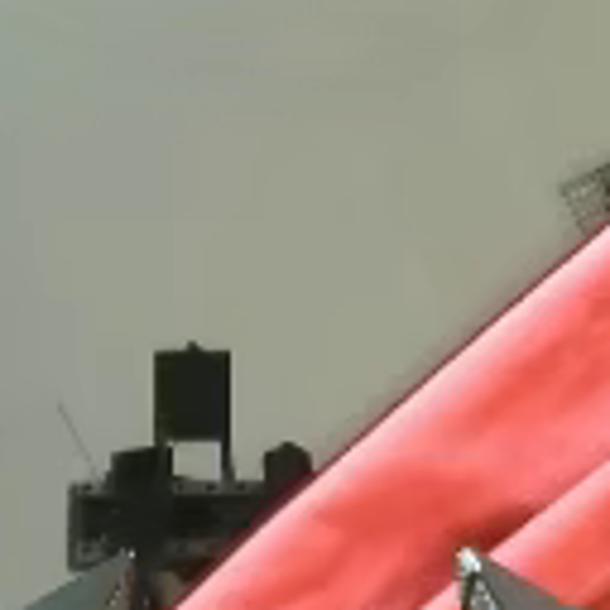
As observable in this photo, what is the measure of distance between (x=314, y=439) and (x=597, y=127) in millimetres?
121

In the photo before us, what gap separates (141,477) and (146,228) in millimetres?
70

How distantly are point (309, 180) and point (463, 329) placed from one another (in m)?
0.061

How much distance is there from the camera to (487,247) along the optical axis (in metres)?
0.332

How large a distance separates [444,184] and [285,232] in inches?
1.86

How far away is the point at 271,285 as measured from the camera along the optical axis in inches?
12.88

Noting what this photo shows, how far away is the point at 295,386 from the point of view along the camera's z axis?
0.327 m

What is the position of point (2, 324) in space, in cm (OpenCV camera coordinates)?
(-8.4, 0.5, 32.0)

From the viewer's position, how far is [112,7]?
1.080 feet

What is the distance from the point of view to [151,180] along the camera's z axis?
0.327 metres

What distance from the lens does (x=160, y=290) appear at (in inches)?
12.80

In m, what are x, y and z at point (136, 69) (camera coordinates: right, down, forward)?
(-0.047, -0.066, 0.329)

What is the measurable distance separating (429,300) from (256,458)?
67 mm

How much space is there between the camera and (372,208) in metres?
0.330

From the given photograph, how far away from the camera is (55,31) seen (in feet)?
1.075

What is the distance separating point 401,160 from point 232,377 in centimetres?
7.8

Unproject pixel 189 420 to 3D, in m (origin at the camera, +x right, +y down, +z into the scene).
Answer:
(-0.032, 0.032, 0.323)

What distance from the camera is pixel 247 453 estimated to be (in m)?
0.327
